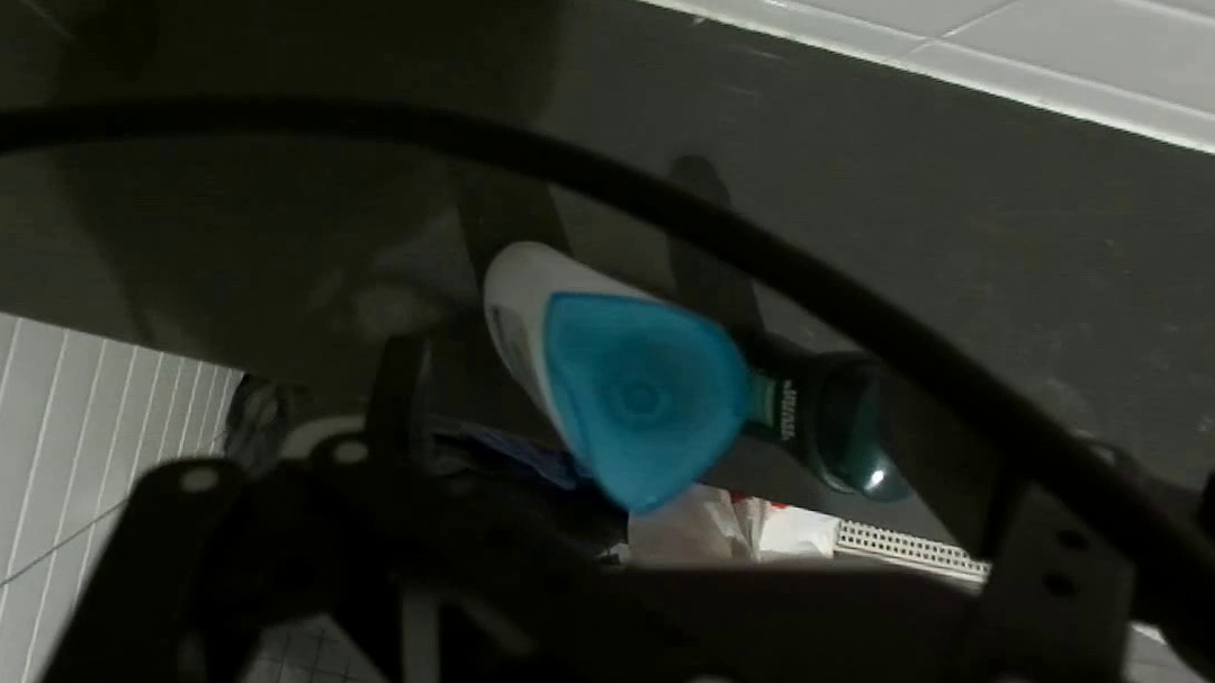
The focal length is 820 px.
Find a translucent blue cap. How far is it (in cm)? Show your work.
Location: (644, 360)
Opposite edges: (636, 512), (650, 301)
Span in the image = √((650 - 636)² + (512 - 301)²) = 211 px
Actual span ≈ 4.4 cm
Distance from the camera = focal length · actual span / span in the image = 820 · 4.4 / 211 = 17.1 cm
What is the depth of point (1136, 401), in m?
0.388
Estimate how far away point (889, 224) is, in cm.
38.3
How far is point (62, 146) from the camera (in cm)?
37.2
